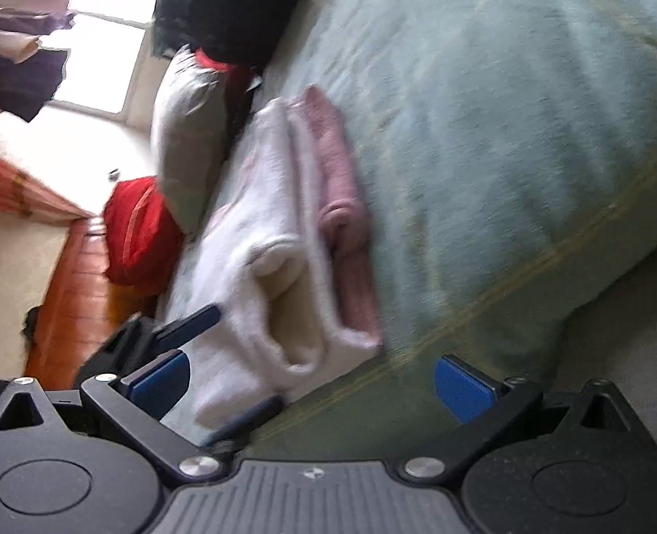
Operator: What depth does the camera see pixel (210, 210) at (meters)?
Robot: The distance from the camera to pixel (210, 210) is 0.848 meters.
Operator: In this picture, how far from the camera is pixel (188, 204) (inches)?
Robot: Pixel (188, 204) has a depth from the camera of 36.7 inches.
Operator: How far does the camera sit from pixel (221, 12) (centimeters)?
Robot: Relative to the camera, pixel (221, 12) sits at a depth of 56.3 centimeters.
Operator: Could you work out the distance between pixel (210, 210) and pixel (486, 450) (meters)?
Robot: The estimated distance from pixel (486, 450) to pixel (210, 210) is 0.856 meters.
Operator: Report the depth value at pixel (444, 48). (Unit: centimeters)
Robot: Looking through the camera, pixel (444, 48) is about 19.9 centimeters away.
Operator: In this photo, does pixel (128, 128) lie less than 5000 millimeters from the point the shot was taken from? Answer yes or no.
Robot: Yes.
